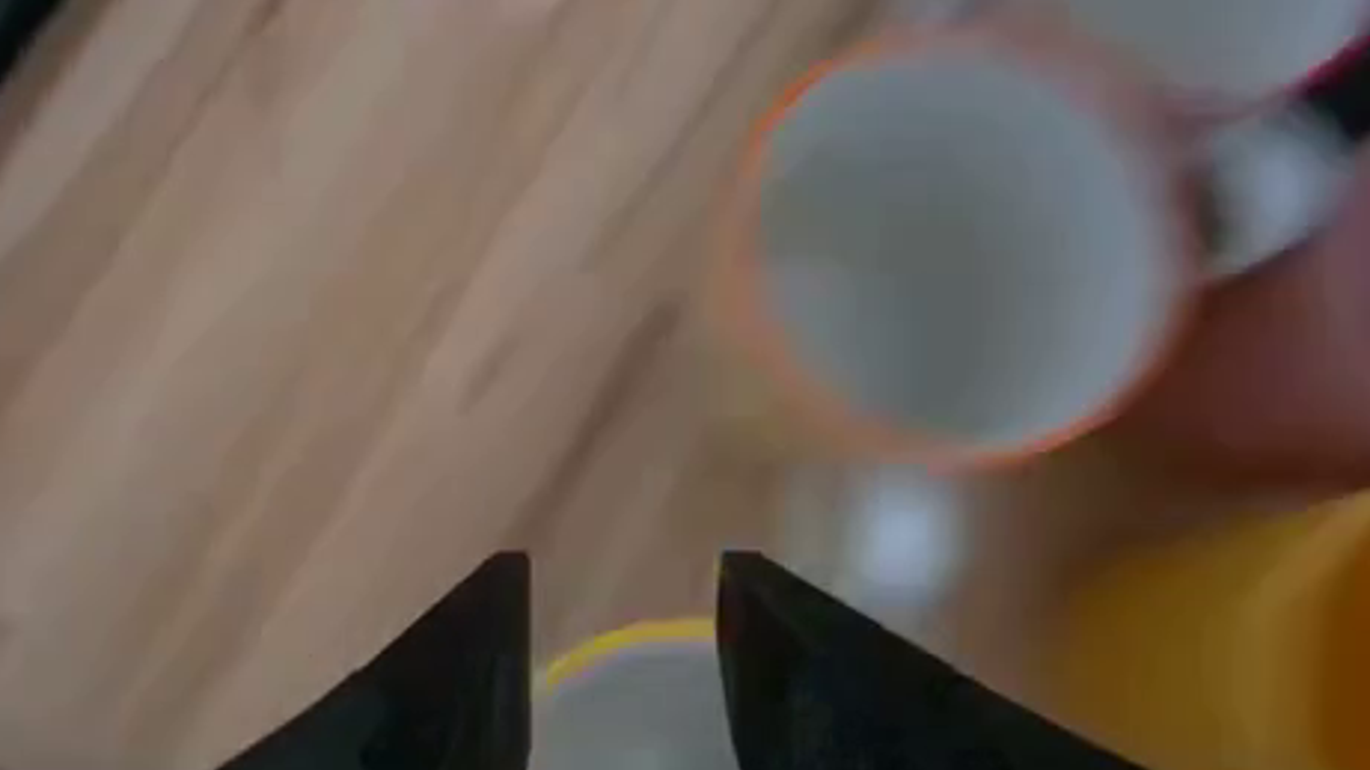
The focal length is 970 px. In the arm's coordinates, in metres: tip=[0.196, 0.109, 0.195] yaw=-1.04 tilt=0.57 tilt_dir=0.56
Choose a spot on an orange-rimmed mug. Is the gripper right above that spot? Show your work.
Orange-rimmed mug: pixel (958, 260)
Going straight down, the gripper lands at: (601, 634)
Error right in the image ~ 0.066 m
Error up in the image ~ 0.069 m
Image right, in the arm's axes = (cos(yaw), sin(yaw)) = (cos(-1.04), sin(-1.04)) = (0.506, -0.862)
Image up, in the arm's axes = (-sin(yaw), cos(yaw)) = (0.862, 0.506)
Move = error right * image right + error up * image up = 0.066 * (0.506, -0.862) + 0.069 * (0.862, 0.506) = (0.093, -0.022) m
New position = tip + move = (0.196, 0.109) + (0.093, -0.022) = (0.289, 0.087) m
Length of the move = sqrt(0.093**2 + (-0.022)**2) = 0.096 m
Lined up (within 0.02 m)? 0.096 >= 0.02, so no
